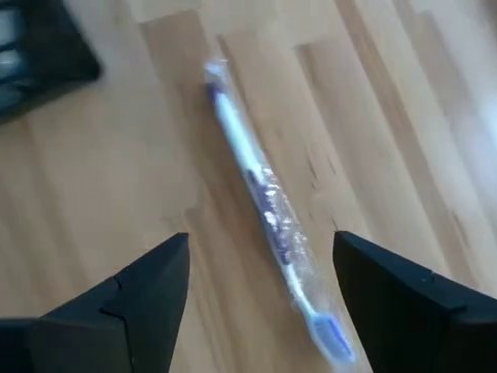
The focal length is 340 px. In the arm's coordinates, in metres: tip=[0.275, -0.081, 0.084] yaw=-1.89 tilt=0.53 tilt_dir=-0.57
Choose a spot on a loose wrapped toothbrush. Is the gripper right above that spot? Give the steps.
Loose wrapped toothbrush: pixel (270, 218)
Spot straight below the gripper: (230, 240)
Error right in the picture ≈ 0.024 m
Error up in the picture ≈ 0.013 m
Picture right, in the arm's axes = (cos(yaw), sin(yaw)) = (cos(-1.89), sin(-1.89)) = (-0.314, -0.949)
Picture up, in the arm's axes = (-sin(yaw), cos(yaw)) = (0.949, -0.314)
Move = error right × picture right + error up × picture up = 0.024 × (-0.314, -0.949) + 0.013 × (0.949, -0.314) = (0.005, -0.027) m
New position = tip + move = (0.275, -0.081) + (0.005, -0.027) = (0.280, -0.108) m
Distance to move = √(0.005² + (-0.027)²) = 0.027 m
Lined up (within 0.02 m)? 0.027 ≥ 0.02, so no
